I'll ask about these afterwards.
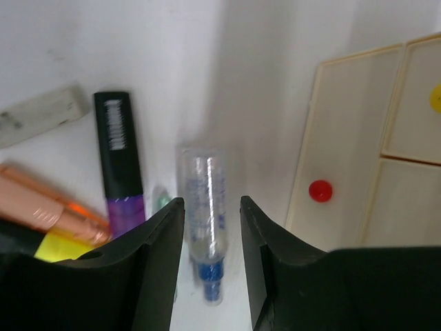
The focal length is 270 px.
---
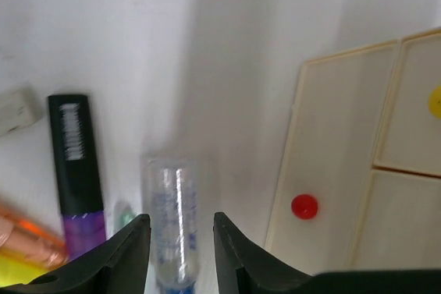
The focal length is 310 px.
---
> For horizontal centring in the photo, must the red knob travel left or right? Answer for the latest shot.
left
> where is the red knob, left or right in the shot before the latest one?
right
